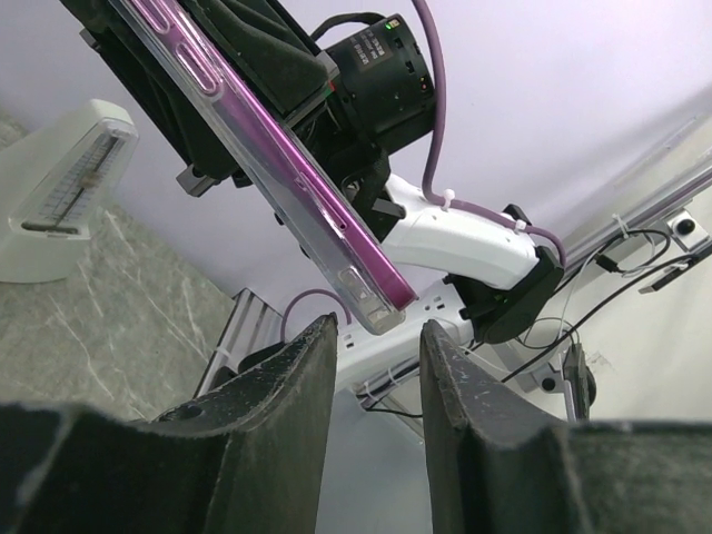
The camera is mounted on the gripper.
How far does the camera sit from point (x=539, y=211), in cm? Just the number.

79.6

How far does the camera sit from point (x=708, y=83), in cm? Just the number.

71.0

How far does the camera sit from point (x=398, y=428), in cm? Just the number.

94.0

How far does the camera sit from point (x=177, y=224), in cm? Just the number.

76.0

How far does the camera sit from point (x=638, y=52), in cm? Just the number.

67.5

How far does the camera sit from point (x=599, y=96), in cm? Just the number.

70.2

